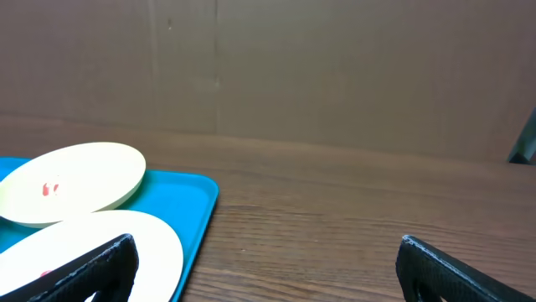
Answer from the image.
* **the yellow-green plate at [76, 179] distance from fingertips:** 43.5 centimeters
* **fingertips → the white plate at [143, 244]:** 26.8 centimeters
